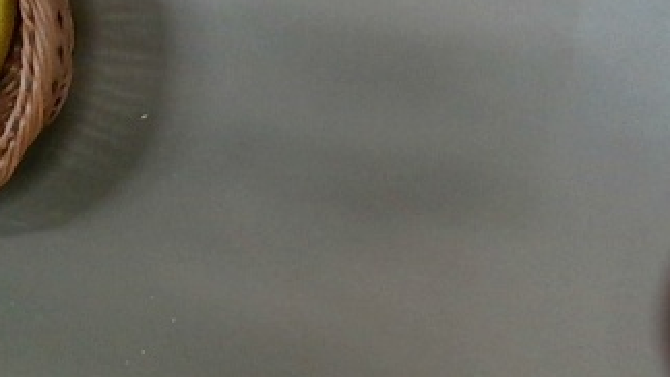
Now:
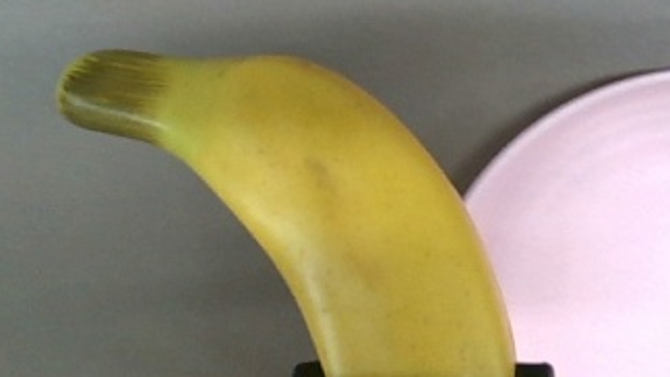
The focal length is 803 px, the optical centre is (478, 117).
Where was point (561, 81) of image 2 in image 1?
out of view
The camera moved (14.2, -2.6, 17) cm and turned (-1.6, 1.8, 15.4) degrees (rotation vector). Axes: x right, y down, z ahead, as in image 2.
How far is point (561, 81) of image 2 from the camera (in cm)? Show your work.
Match in image 1: out of view, so can't triangulate
Depth ≈ 29.8 cm
